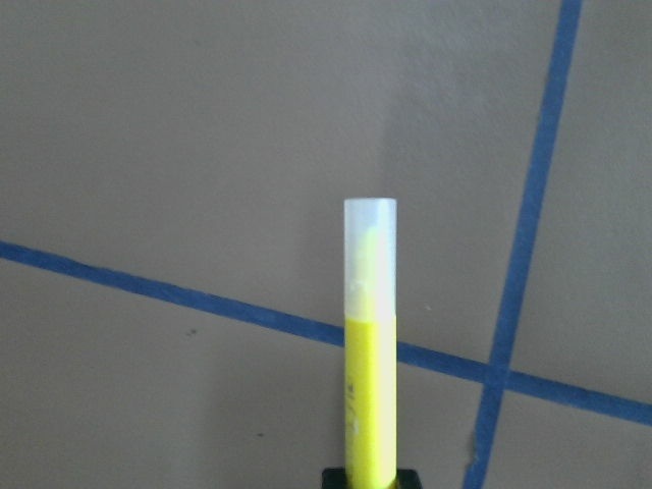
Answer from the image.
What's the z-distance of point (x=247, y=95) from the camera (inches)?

approximately 10.4 inches

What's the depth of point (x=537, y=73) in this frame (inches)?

approximately 9.6 inches

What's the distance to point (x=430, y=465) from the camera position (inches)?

approximately 9.3 inches

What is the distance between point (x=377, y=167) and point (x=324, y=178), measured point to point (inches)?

approximately 1.1 inches

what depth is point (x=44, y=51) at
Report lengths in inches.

approximately 11.2 inches

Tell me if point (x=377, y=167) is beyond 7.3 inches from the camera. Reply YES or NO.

YES

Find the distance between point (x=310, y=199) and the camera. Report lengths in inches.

approximately 10.1 inches

